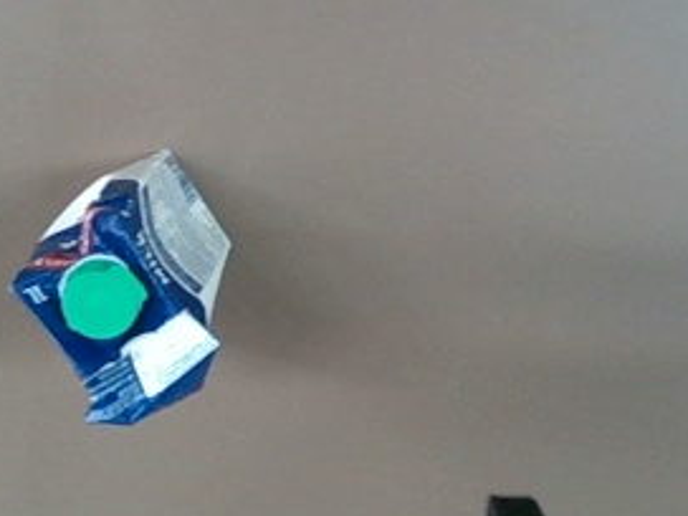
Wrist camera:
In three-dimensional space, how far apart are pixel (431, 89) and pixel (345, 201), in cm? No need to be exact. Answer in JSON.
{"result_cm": 8}
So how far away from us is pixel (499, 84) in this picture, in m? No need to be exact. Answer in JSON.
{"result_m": 0.58}
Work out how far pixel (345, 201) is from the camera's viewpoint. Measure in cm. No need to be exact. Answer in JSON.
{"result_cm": 59}
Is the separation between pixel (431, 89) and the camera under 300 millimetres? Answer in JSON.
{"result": false}
